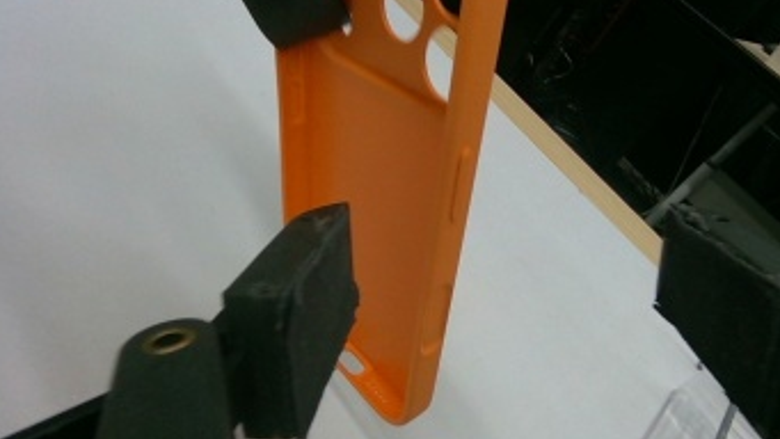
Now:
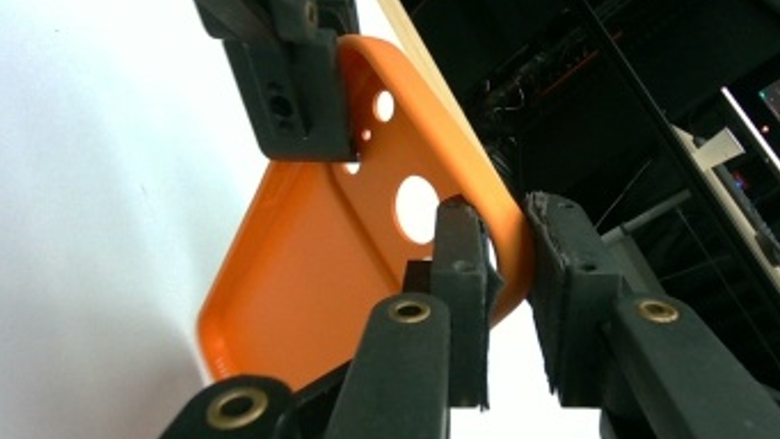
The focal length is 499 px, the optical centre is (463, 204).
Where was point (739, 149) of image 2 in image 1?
out of view
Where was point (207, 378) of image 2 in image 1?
hidden
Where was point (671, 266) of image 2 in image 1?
[775, 189]
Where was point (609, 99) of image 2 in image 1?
[660, 35]
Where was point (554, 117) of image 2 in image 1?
[608, 71]
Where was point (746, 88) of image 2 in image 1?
out of view
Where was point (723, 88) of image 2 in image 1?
out of view
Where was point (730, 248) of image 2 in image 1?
out of view
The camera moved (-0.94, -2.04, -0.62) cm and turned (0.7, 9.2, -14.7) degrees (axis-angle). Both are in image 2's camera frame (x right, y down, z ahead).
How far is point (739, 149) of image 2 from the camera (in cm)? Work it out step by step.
Match in image 1: out of view, so can't triangulate
Depth by eye ~ 119.9 cm
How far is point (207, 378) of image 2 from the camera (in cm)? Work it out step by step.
Match in image 1: hidden, so can't triangulate
Depth by eye ~ 20.5 cm
